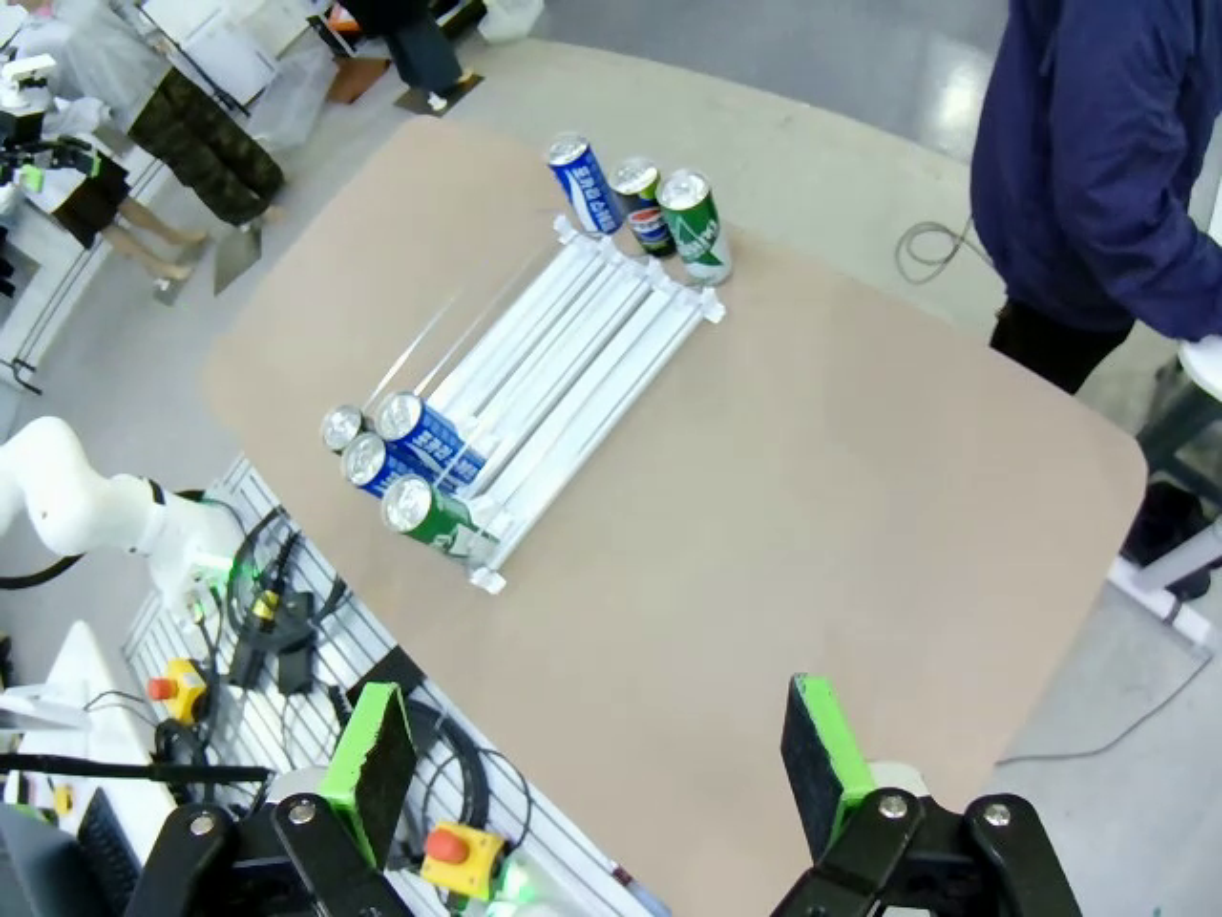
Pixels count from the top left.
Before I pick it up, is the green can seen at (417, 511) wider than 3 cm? Yes.
